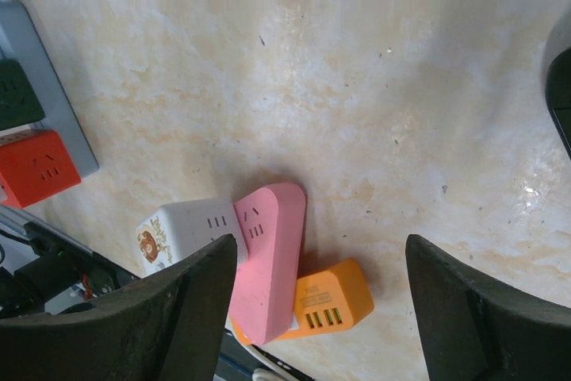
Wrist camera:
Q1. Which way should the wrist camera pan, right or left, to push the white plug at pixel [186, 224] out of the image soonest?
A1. Right

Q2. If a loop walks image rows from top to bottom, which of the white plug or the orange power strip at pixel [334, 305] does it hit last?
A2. The orange power strip

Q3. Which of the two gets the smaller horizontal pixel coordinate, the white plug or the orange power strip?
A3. The white plug

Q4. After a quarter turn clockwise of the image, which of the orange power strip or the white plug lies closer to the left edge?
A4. The orange power strip

